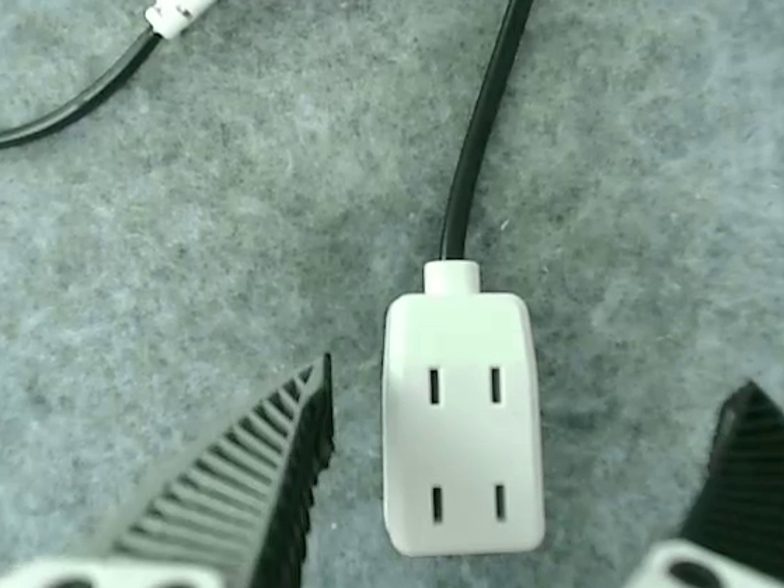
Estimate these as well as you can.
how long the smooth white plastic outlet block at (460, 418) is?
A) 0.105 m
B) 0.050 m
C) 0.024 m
B
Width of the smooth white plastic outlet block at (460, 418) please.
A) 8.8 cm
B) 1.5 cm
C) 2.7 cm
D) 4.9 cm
C
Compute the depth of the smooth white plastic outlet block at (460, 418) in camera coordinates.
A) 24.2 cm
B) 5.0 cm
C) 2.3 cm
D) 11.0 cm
D
